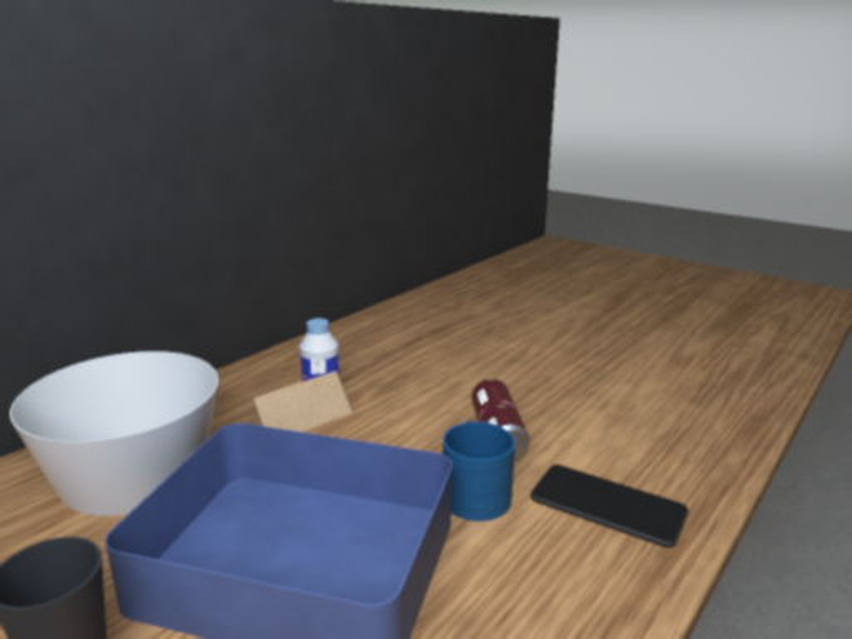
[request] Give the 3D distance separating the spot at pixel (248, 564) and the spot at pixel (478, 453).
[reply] 28 cm
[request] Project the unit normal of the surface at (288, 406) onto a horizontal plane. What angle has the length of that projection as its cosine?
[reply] 35 degrees
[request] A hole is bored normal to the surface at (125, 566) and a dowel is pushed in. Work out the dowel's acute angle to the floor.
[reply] 0 degrees
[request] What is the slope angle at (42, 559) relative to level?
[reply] 83 degrees
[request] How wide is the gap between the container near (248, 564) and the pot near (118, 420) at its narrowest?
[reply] 2 cm
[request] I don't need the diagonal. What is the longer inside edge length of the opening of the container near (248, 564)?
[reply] 27 cm
